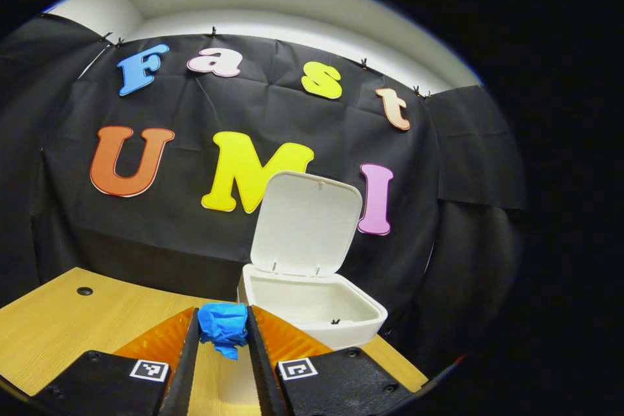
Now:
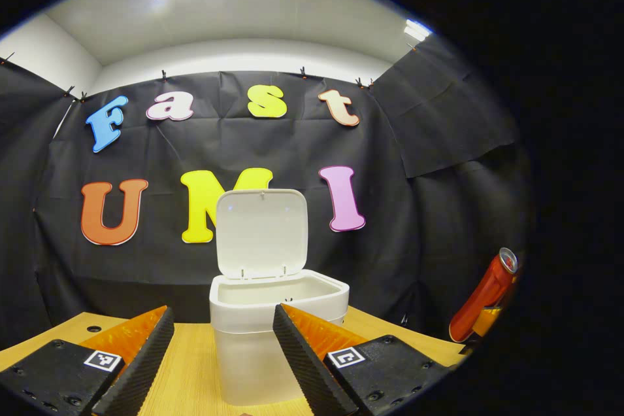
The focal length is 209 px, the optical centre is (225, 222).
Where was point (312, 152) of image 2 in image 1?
[358, 144]
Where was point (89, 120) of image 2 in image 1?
[121, 64]
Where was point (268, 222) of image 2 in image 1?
[317, 216]
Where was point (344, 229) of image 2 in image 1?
[369, 232]
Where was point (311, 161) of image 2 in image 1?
[355, 153]
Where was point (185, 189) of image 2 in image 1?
[216, 149]
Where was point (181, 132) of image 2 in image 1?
[223, 89]
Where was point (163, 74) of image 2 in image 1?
[213, 31]
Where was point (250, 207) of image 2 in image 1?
[304, 195]
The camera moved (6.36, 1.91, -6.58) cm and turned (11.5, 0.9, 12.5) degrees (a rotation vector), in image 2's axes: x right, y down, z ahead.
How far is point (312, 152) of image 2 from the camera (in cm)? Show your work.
In image 1: (358, 144)
Lens distortion: too large to triangulate
Depth by eye ≈ 74.6 cm
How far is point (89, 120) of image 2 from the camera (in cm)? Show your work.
In image 1: (121, 64)
Lens distortion: too large to triangulate
Depth by eye ≈ 71.5 cm
